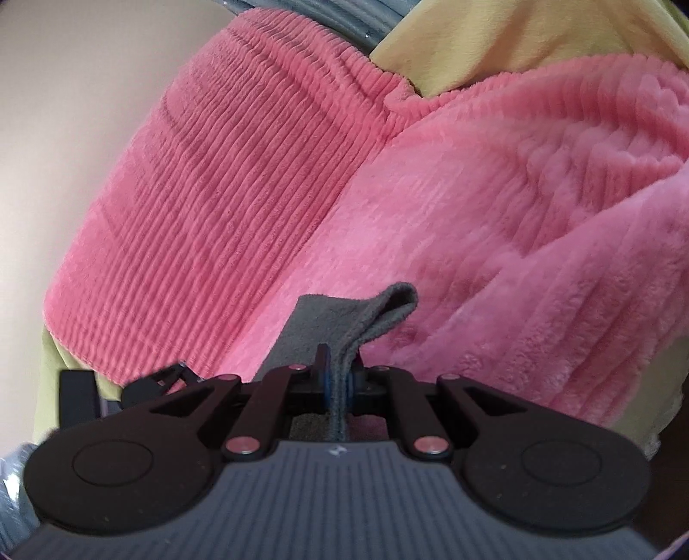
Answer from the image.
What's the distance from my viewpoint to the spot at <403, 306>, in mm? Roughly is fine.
approximately 129 mm

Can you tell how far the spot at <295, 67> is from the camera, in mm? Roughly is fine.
approximately 462 mm

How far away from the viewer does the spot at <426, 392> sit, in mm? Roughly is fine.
approximately 87 mm

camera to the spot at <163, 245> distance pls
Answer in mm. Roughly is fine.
approximately 487 mm

